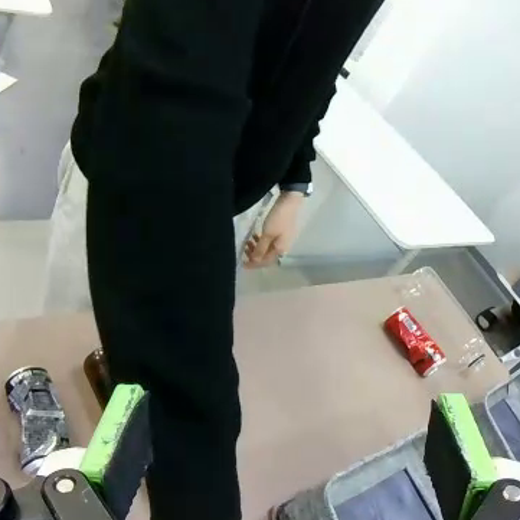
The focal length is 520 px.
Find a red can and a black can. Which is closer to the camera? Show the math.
Red can: at (417, 342), depth ≈ 89.3 cm
Black can: at (36, 401), depth ≈ 49.0 cm
Comparison: 49.0 < 89.3
Closer: black can
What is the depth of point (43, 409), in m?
0.491
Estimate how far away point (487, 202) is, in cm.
345.6
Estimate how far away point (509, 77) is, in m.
2.757
